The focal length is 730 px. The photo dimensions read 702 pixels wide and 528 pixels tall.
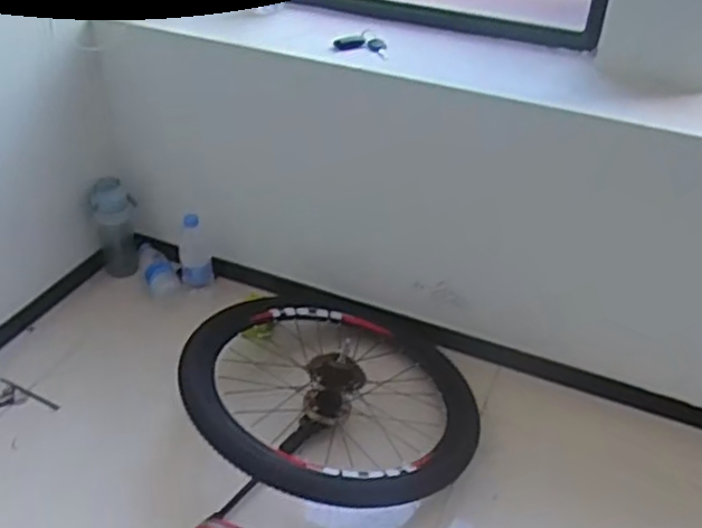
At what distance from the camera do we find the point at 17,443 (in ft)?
4.04

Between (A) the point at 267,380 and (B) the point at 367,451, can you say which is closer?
(B) the point at 367,451

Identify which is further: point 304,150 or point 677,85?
point 304,150

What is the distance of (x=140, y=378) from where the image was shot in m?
1.33

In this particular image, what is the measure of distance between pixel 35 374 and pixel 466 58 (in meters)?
0.98

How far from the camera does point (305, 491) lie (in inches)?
42.27

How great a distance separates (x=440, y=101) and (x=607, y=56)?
28.8 centimetres

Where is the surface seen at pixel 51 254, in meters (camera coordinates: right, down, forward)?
(-0.589, -0.019, 1.429)

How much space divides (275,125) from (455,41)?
371 mm

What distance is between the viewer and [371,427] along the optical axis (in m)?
1.19

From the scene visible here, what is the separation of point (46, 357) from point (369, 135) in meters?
0.75

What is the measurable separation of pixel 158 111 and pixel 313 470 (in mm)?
748

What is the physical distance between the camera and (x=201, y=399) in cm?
112.6

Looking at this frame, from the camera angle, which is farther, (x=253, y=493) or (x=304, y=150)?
(x=304, y=150)

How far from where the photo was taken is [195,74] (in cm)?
135.3

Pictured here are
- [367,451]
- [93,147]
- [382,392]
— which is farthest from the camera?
[93,147]

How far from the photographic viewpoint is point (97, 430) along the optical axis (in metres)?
1.25

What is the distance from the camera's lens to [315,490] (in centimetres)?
107.5

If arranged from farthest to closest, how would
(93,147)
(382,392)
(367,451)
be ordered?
(93,147) → (382,392) → (367,451)

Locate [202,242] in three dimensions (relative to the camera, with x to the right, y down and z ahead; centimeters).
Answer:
(-31.2, -4.6, 152.8)

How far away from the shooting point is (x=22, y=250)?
54.32 inches

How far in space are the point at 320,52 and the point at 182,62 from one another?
0.26 meters

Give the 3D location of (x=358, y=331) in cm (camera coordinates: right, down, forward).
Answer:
(1.4, 13.4, 144.2)
